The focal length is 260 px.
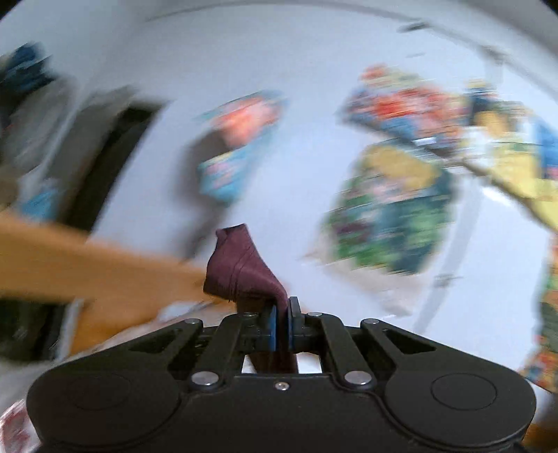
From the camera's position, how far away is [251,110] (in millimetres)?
510

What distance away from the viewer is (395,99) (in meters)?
0.547

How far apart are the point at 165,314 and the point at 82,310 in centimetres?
12.5

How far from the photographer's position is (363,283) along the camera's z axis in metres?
0.507

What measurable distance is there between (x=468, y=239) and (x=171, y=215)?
0.742m

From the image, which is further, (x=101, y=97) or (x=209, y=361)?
(x=101, y=97)

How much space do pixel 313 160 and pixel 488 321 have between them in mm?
543

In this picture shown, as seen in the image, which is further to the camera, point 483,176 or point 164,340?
point 483,176

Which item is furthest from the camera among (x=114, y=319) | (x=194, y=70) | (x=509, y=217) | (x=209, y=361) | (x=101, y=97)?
(x=101, y=97)

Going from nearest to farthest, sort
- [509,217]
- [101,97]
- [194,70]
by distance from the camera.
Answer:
[509,217]
[194,70]
[101,97]

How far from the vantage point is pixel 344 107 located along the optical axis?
0.585 metres

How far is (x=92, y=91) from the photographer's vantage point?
92.7 centimetres

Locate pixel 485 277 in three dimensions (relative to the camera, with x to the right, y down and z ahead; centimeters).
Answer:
(42.5, 7.7, 43.0)

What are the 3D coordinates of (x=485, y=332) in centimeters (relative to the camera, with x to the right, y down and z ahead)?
(42.9, 19.6, 40.9)

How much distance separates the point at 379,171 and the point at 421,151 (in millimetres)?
115

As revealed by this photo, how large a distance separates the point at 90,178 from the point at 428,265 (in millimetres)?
1125

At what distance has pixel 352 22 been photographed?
64.3 centimetres

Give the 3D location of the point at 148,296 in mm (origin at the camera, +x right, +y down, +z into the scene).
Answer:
(-167, 68, 285)

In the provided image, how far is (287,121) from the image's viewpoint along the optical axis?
2.049 ft

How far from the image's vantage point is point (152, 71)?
856 mm

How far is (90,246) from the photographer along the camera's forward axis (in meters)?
0.197

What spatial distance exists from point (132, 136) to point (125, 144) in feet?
0.128
